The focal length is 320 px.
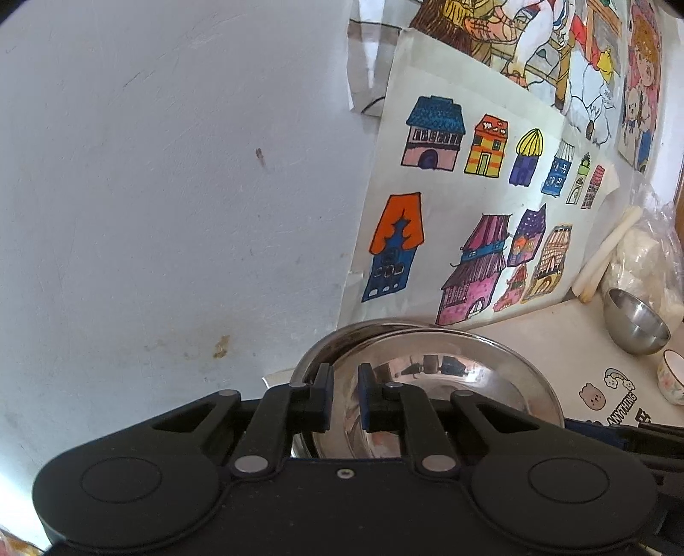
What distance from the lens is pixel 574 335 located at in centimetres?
32.4

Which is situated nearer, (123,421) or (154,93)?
(154,93)

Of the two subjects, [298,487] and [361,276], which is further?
[361,276]

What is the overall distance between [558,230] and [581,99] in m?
0.16

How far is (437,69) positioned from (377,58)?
0.04 metres

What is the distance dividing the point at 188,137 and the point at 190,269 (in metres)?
0.07

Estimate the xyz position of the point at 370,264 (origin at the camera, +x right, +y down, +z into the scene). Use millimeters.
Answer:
(17, -20, 213)

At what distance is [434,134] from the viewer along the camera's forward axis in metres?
0.18

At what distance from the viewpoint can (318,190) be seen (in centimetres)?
17.1

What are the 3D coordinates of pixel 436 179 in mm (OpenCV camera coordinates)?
(61, -76, 196)

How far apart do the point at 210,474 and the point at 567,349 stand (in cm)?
37.7

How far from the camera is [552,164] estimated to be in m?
0.23

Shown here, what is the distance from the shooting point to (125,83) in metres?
0.10

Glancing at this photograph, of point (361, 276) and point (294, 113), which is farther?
point (361, 276)

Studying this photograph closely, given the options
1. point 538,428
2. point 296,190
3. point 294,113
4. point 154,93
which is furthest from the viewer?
point 296,190

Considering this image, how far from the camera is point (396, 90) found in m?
0.15

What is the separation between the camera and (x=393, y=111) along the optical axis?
0.519 feet

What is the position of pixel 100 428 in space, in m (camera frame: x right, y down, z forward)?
(-0.200, 0.109, 0.188)

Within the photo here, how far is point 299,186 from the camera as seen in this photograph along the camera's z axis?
0.541 ft

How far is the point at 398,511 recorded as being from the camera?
0.153 feet

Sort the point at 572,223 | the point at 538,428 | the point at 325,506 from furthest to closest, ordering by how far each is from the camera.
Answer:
the point at 572,223
the point at 538,428
the point at 325,506

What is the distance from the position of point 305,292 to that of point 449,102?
156mm

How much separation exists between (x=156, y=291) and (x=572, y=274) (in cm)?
48.1
